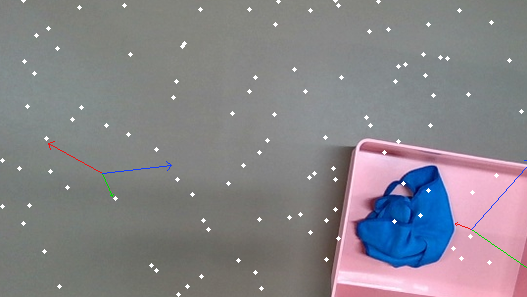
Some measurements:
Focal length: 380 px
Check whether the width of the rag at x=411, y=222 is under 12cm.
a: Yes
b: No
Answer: b
